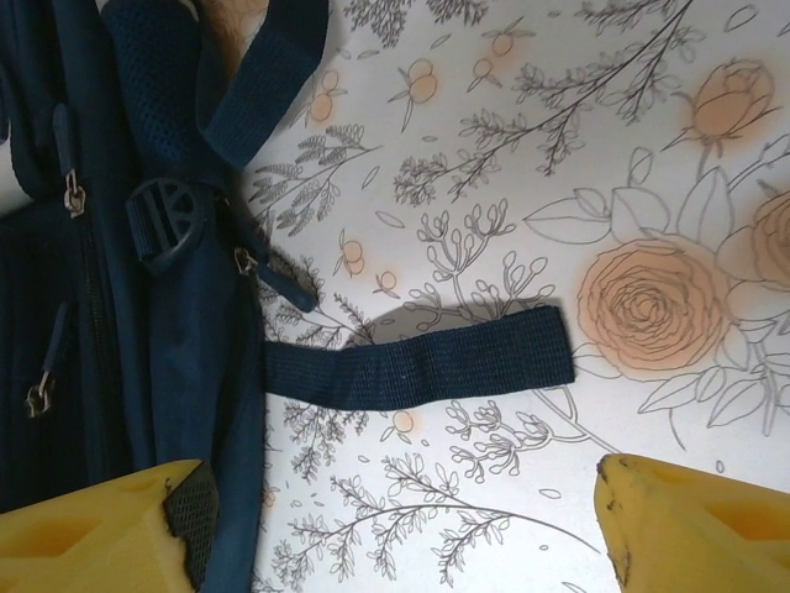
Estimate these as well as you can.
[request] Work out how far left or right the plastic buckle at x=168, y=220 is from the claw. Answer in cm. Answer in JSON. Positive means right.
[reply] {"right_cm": -8.7}
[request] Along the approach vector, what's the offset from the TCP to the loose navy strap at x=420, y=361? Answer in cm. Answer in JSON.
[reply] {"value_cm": 7.5}
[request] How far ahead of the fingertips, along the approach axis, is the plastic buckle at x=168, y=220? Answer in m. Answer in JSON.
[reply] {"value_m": 0.108}
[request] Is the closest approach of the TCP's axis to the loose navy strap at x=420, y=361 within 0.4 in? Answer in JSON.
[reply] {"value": false}
